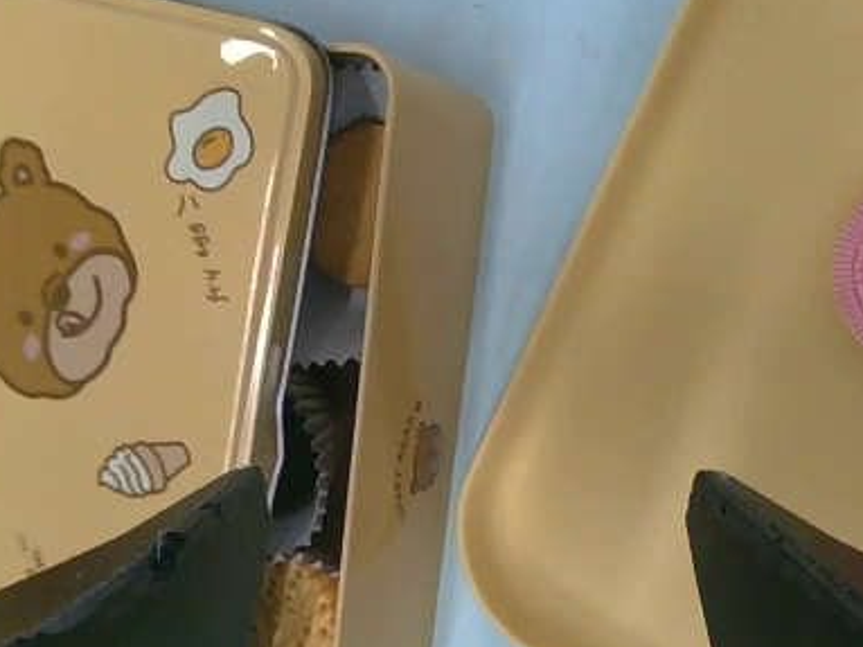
If the photo were rotated a quarter turn clockwise, would the tray @ (690,348) end up nearer the top or bottom?

bottom

Would turning the camera left swing it away from or toward the tray @ (690,348)?

away from

